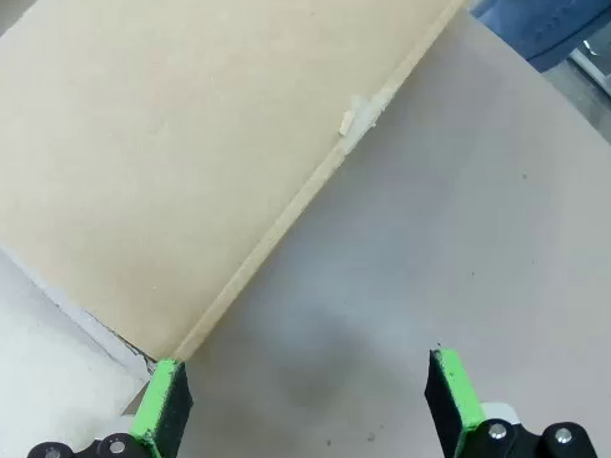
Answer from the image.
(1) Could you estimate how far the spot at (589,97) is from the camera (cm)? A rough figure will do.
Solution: approx. 146 cm
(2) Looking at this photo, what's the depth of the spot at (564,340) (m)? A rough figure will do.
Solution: approx. 0.29 m
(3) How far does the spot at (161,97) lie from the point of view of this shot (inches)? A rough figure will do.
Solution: approx. 6 in
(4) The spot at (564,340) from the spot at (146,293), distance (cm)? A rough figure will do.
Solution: approx. 29 cm
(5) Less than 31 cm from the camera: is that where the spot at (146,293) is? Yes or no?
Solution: yes
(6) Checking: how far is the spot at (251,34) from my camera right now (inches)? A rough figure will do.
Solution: approx. 6 in
